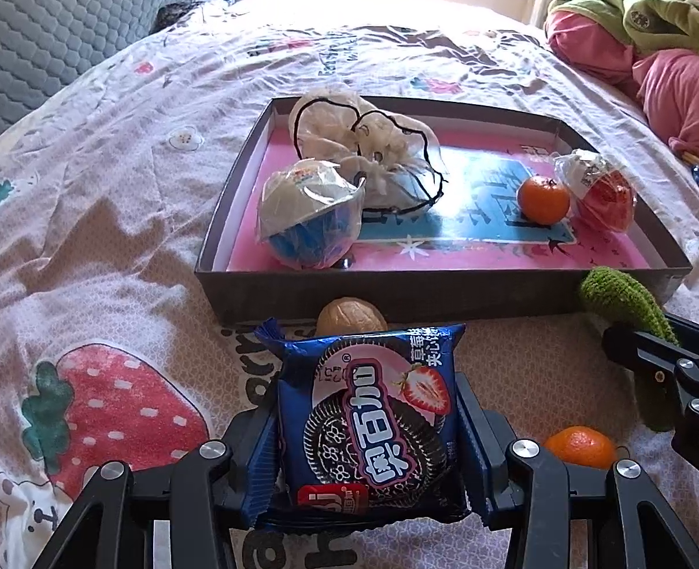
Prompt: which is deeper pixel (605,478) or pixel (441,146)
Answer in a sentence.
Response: Of the two, pixel (605,478) and pixel (441,146), the farther is pixel (441,146).

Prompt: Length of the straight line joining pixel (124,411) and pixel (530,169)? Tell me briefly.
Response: Straight-line distance, pixel (124,411) to pixel (530,169): 33.7 cm.

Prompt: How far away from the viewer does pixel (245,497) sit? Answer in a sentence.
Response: By my estimate, pixel (245,497) is 6.6 cm from the camera.

